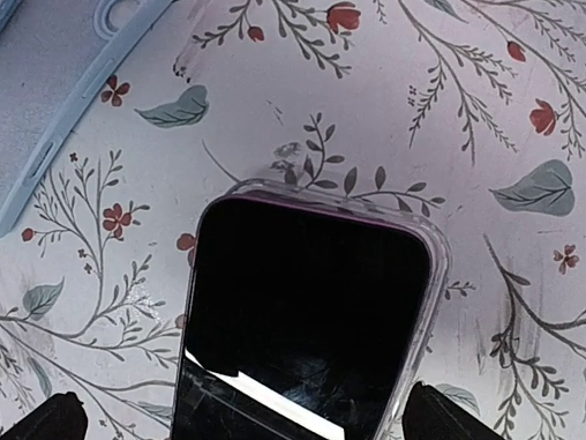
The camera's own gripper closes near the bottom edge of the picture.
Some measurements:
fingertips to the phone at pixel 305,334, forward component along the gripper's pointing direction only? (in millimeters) Around 21 millimeters
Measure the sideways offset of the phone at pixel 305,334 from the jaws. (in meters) Right by 0.018 meters
